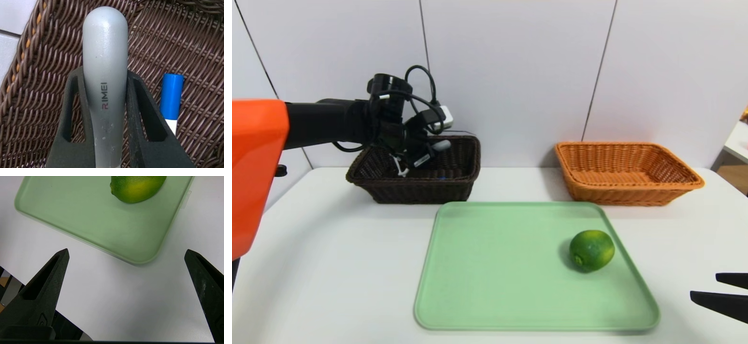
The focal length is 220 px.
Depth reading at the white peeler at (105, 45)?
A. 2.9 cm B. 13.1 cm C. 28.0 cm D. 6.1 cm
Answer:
B
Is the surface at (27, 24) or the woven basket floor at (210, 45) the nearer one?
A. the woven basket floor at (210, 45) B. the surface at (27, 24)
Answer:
B
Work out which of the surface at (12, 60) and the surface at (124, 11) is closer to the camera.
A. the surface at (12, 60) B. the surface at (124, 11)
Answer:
A
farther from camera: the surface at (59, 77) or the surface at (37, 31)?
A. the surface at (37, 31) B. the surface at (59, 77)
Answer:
B
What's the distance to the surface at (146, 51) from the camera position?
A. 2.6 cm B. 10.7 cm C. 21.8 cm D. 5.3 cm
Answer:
C
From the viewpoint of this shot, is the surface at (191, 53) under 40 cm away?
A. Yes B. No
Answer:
A
